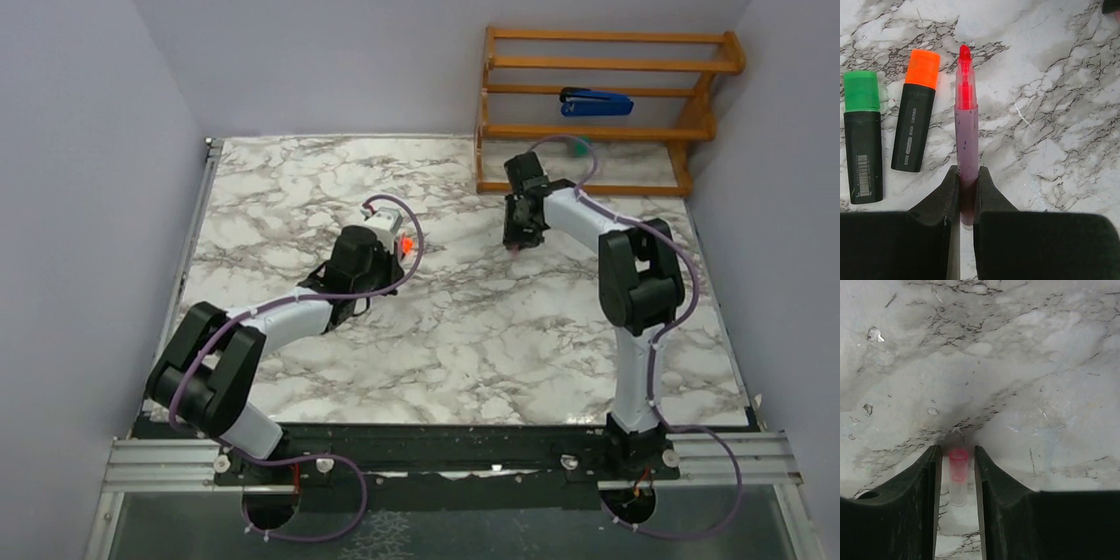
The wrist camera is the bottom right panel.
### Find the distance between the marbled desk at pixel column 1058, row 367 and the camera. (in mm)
130

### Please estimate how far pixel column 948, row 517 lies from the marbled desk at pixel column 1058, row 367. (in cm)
13.4

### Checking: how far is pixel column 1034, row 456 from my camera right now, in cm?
15.3

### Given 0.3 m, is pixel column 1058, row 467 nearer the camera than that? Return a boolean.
true

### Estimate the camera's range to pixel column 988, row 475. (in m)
0.092

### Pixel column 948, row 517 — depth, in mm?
176

